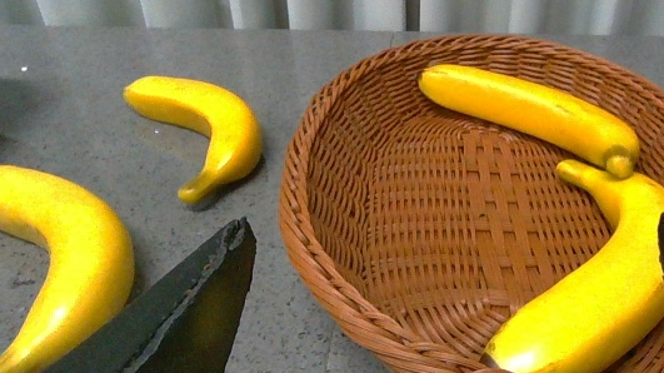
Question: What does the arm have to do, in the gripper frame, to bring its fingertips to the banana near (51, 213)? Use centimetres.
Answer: The fingertips will meet the banana near (51, 213) after a gripper-frame move of 21.3 cm to the left, 12.3 cm down and 14.7 cm forward.

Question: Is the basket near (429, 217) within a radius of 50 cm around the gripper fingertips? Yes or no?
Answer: Yes

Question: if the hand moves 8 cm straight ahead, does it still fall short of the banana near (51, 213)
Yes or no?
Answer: Yes

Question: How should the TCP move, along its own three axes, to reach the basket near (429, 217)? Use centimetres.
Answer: It's 1.0 cm to the right, 14.8 cm down and 17.4 cm forward.

